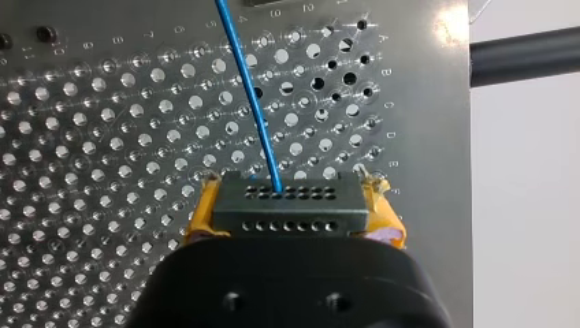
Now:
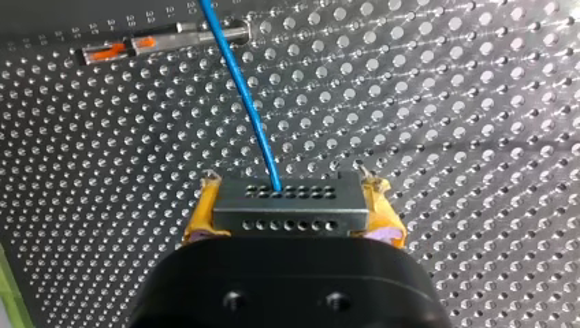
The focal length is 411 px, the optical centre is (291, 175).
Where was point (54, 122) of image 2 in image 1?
out of view
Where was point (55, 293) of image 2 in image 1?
out of view
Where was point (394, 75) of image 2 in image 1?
[39, 170]
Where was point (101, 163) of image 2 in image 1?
out of view
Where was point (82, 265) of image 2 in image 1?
out of view
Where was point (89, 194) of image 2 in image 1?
out of view
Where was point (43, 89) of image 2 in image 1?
out of view
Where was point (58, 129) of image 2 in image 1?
out of view
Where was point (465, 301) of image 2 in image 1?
out of view
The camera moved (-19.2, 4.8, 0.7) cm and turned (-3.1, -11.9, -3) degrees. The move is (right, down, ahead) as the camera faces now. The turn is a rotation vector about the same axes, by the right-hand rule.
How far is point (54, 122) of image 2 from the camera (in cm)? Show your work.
In image 1: out of view, so can't triangulate
Depth ≈ 42.2 cm
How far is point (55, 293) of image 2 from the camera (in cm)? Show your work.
In image 1: out of view, so can't triangulate
Depth ≈ 52.0 cm
